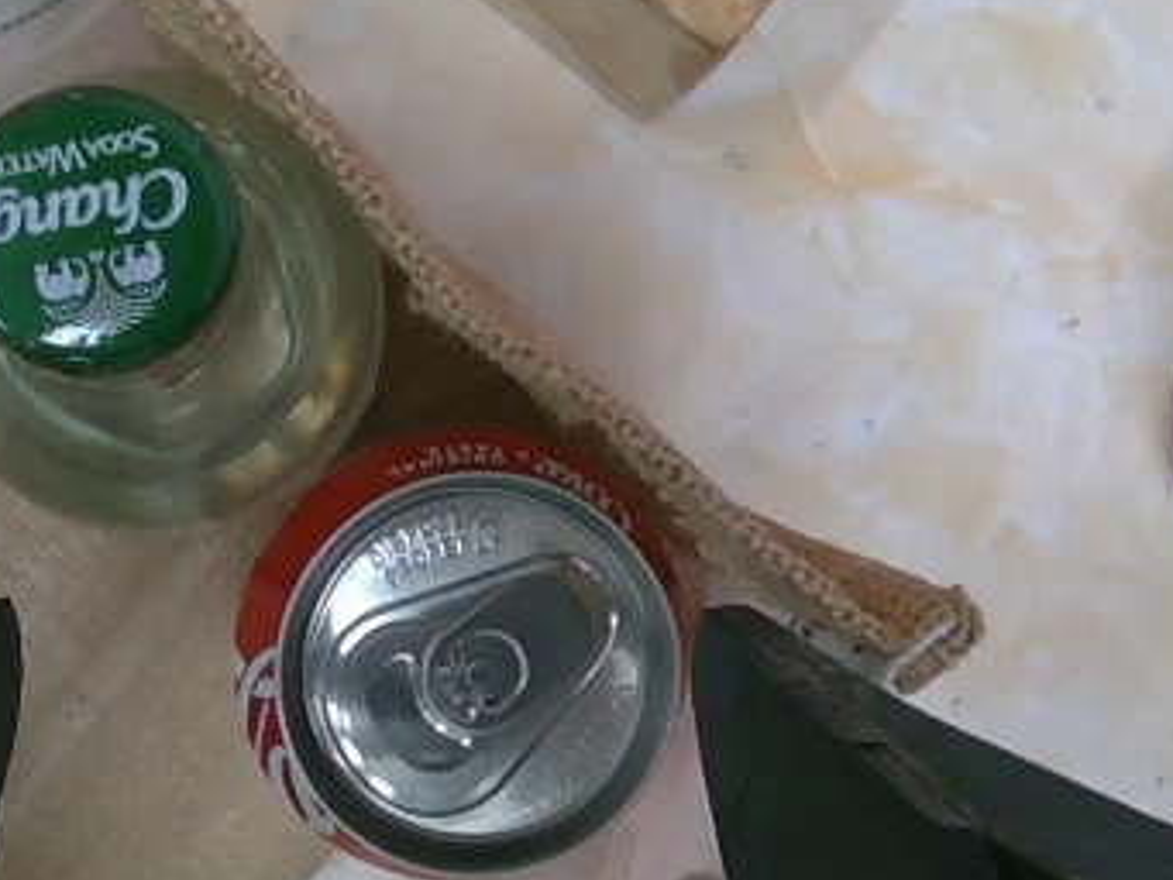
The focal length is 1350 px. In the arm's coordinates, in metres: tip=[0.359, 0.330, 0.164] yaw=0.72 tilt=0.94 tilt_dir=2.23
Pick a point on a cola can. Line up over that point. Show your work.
Cola can: at (466, 623)
Spot straight below the gripper: (341, 599)
Gap right in the image ≈ 0.016 m
Gap up in the image ≈ -0.002 m
Image right, in the arm's axes = (cos(yaw), sin(yaw)) = (cos(0.72), sin(0.72)) = (0.752, 0.659)
Image up, in the arm's axes = (-sin(yaw), cos(yaw)) = (-0.659, 0.752)
Move = gap right × image right + gap up × image up = 0.016 × (0.752, 0.659) + (-0.002) × (-0.659, 0.752) = (0.013, 0.009) m
Goal = tip + move = (0.359, 0.330) + (0.013, 0.009) = (0.372, 0.339) m
Distance to move = √(0.013² + 0.009²) = 0.016 m
Lined up already (within 0.02 m)? 0.016 < 0.02, so yes
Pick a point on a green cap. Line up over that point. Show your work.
Green cap: at (91, 204)
Spot straight below the gripper: (341, 599)
Gap right in the image ≈ -0.026 m
Gap up in the image ≈ 0.039 m
Image right, in the arm's axes = (cos(yaw), sin(yaw)) = (cos(0.72), sin(0.72)) = (0.752, 0.659)
Image up, in the arm's axes = (-sin(yaw), cos(yaw)) = (-0.659, 0.752)
Move = gap right × image right + gap up × image up = -0.026 × (0.752, 0.659) + 0.039 × (-0.659, 0.752) = (-0.045, 0.012) m
Goal = tip + move = (0.359, 0.330) + (-0.045, 0.012) = (0.314, 0.342) m
Distance to move = √((-0.045)² + 0.012²) = 0.047 m
Lined up already (within 0.02 m)? 0.047 ≥ 0.02, so no
